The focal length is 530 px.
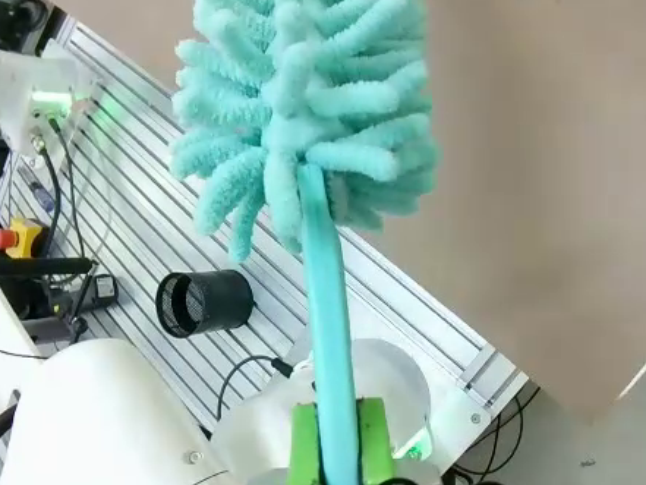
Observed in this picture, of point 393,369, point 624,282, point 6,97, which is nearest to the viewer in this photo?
point 624,282

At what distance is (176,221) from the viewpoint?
2.520 ft

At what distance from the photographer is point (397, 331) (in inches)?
23.18

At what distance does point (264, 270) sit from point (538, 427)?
2.894ft

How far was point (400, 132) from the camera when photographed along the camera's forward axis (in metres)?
0.129

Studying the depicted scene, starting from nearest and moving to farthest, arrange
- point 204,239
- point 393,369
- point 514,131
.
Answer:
point 514,131, point 393,369, point 204,239

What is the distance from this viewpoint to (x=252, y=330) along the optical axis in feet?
2.283

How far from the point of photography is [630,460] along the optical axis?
1.058 meters

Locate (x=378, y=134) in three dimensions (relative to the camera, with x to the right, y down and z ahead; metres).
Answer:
(0.014, -0.027, 0.127)

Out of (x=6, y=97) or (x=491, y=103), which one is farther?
(x=6, y=97)

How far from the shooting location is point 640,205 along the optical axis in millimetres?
351

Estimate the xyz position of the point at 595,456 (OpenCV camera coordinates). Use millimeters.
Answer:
(669, 515, 1102)

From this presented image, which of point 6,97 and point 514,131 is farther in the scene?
point 6,97

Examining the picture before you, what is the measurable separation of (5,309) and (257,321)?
0.507m

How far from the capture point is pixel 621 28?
0.353 meters

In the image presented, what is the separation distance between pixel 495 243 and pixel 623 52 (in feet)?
0.623

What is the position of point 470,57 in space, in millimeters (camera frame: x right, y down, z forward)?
(124, -156, 417)

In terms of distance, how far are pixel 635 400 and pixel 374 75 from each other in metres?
1.254

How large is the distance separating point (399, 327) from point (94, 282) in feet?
1.683

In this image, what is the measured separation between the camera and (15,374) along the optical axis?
81.9cm

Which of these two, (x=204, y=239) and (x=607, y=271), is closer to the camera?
(x=607, y=271)

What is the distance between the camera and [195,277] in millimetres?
635

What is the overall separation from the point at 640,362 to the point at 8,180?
1.179 m
